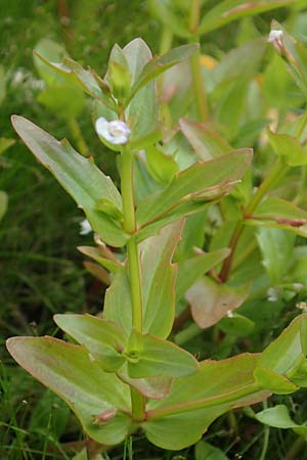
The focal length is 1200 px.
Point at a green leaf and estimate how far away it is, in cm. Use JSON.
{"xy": [75, 178], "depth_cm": 18.1}
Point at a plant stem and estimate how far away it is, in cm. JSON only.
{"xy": [133, 265], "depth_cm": 18.0}
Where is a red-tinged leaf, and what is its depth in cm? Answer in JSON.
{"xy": [77, 383], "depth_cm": 19.1}
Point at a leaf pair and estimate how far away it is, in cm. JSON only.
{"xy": [127, 348], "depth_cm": 18.2}
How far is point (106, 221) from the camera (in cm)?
18.0
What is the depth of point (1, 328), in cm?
24.4
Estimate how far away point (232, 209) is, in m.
0.212
